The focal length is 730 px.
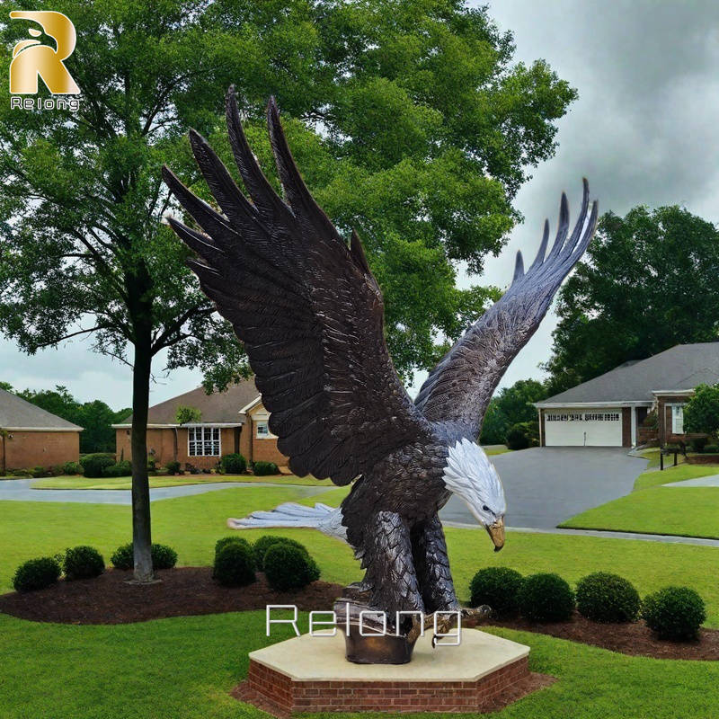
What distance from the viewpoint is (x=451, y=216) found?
11398 mm

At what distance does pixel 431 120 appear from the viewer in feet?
35.2

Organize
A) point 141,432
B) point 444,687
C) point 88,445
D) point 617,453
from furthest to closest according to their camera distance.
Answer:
1. point 88,445
2. point 617,453
3. point 141,432
4. point 444,687

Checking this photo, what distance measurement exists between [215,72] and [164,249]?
3.02 meters

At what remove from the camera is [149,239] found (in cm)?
1014

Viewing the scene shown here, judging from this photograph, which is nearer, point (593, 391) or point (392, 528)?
point (392, 528)

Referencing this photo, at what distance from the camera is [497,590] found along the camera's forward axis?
8.98 metres

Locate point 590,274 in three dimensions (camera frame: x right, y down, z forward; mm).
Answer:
(14395, -5283, 45219)

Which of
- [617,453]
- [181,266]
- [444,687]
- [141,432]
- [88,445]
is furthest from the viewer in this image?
[88,445]

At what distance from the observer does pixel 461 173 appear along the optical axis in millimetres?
11430

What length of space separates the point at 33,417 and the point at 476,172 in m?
28.9

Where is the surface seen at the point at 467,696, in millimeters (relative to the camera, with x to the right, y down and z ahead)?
(903, 2807, 6062)

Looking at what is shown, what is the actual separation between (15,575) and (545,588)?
25.9ft

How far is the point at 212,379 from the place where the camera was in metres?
12.4

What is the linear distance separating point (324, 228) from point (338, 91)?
653 cm

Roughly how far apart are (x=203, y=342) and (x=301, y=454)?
5.71m

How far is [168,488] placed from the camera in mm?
24781

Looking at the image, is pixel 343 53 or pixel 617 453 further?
pixel 617 453

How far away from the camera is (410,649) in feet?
21.2

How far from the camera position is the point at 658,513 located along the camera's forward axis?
52.7 ft

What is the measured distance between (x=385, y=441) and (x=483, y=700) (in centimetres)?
232

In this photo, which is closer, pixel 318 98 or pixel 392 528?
pixel 392 528

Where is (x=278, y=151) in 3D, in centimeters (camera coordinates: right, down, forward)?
(-53, -135, 473)
